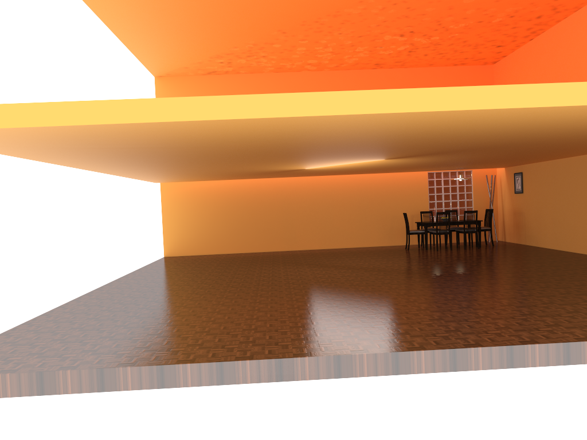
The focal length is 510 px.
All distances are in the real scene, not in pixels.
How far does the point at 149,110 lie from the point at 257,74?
28.7 feet

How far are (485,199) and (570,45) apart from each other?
412 centimetres

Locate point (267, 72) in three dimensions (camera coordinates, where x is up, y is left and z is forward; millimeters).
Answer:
(3438, 607, 11840)

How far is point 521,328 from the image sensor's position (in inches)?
163

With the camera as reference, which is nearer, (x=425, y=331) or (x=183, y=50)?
(x=425, y=331)

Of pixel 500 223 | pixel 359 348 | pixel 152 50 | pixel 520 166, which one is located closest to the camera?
pixel 359 348

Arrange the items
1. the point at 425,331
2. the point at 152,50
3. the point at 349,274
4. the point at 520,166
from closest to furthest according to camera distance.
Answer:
the point at 425,331 < the point at 349,274 < the point at 152,50 < the point at 520,166

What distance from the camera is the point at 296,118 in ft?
12.1

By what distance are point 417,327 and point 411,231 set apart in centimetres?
678

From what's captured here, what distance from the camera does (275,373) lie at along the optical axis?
11.9 ft

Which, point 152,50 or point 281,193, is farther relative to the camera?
point 281,193

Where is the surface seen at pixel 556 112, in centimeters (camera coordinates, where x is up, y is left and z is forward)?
(83, -203, 393)

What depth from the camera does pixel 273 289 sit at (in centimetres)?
666

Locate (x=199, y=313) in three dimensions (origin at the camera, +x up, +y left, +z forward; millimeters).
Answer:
(-979, 979, 5310)

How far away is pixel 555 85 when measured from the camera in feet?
12.0

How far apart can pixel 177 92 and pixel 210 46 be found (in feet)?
7.79

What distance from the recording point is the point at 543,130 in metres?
5.01

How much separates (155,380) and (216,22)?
6628 millimetres

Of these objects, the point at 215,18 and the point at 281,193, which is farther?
the point at 281,193

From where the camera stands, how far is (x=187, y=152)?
5.50 m

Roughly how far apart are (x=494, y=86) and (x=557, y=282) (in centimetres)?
354

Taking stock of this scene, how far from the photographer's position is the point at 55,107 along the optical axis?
3522 millimetres

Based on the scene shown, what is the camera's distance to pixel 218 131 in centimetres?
411
